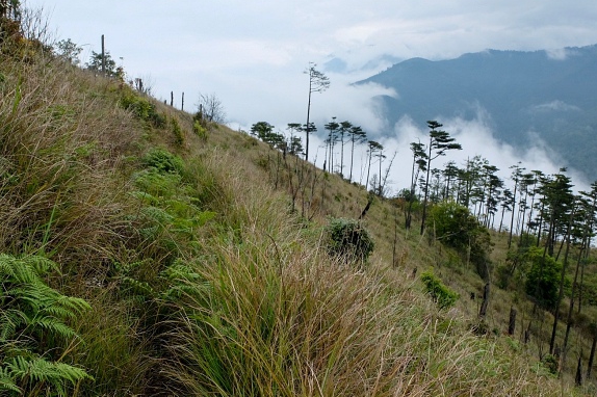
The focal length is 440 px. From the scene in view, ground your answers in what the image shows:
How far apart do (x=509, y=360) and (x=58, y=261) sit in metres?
4.30

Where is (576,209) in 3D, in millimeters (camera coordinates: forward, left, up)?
(47275, -29973, -1197)

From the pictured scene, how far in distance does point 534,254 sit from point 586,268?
22.6 metres

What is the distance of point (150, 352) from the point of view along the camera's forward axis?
280 cm

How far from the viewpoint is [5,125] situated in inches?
129

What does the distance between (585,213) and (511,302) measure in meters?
20.4

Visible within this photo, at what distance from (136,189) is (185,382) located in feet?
8.19

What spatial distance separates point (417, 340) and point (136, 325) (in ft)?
6.31

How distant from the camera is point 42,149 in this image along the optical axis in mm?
3349

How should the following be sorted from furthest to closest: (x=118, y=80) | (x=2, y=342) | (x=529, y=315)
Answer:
(x=529, y=315)
(x=118, y=80)
(x=2, y=342)

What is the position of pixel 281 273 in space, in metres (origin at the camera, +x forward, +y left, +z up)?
(2.92, 0.11, -0.50)

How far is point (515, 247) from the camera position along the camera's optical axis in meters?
59.3

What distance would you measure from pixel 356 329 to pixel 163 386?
123 centimetres

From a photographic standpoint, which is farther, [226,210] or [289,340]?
[226,210]

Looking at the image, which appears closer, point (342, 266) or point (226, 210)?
point (342, 266)

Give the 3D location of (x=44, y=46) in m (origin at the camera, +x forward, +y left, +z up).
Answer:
(5.98, 3.42, 2.04)

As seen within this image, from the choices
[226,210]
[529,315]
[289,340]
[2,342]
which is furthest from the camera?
[529,315]

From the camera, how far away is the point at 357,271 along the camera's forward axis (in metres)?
3.86

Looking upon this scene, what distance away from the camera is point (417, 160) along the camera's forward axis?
64.3 meters

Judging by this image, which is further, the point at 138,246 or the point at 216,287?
the point at 138,246

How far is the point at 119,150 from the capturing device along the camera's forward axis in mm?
5731

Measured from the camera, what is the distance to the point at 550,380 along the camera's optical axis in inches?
216

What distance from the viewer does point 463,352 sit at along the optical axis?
307 cm
